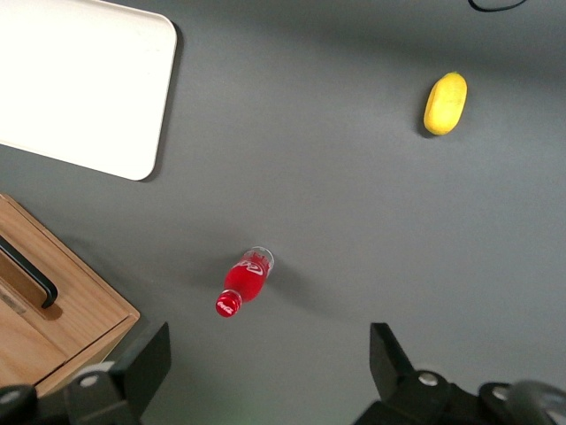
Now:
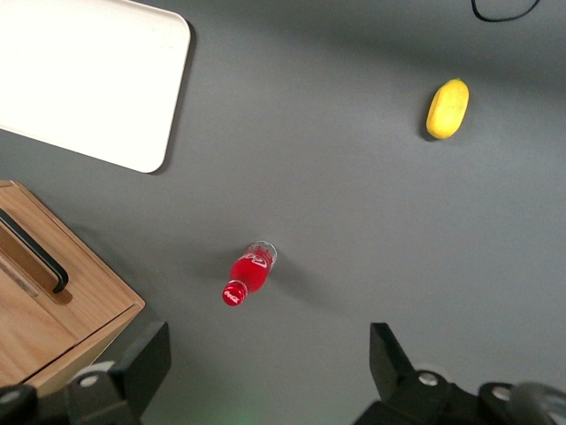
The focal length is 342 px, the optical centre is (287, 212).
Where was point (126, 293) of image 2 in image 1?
[119, 305]
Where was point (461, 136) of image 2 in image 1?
[460, 132]
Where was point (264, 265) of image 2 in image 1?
[260, 272]
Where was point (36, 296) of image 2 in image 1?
[24, 312]
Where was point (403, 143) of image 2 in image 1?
[400, 141]
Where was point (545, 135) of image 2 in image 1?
[547, 128]
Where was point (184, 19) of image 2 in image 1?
[169, 20]
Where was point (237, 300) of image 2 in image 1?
[231, 311]
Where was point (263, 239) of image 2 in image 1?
[258, 245]
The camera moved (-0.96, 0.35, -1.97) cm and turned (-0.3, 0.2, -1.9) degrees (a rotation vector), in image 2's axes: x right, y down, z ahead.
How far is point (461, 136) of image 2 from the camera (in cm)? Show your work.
In image 1: (460, 132)
Lens distortion: small
Corrected for the turn = (460, 132) rotated by (0.3, -0.2, 1.9) degrees = (461, 136)
Parallax in x = 461 − 461 = 0 px, too small to triangulate
Estimated depth ≈ 55.6 cm
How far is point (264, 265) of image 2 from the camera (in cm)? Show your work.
In image 1: (260, 272)
Lens distortion: small
Corrected for the turn = (260, 272) rotated by (0.3, -0.2, 1.9) degrees = (257, 269)
Parallax in x = 257 − 264 = -7 px, too small to triangulate
Estimated depth ≈ 51.8 cm
